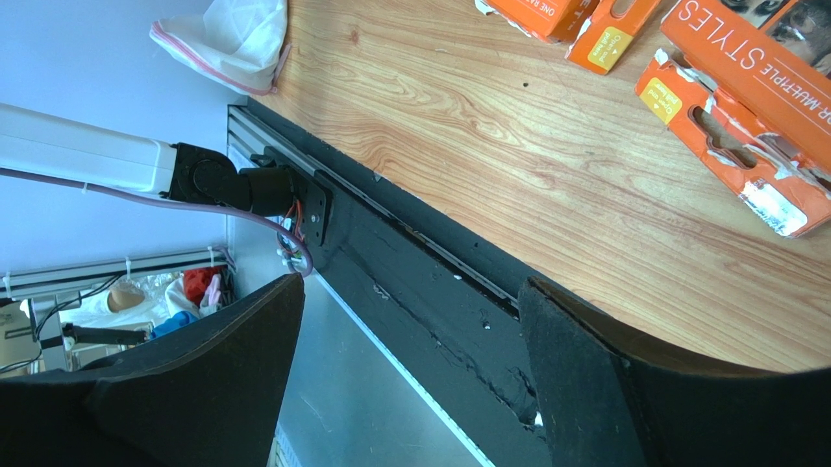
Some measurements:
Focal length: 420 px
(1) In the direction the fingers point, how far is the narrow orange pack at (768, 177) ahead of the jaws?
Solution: 1.6in
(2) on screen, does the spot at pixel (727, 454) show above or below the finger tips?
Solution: below
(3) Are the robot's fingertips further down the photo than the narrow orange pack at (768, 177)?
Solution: yes
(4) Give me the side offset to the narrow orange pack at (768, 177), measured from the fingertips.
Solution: right by 5.6in
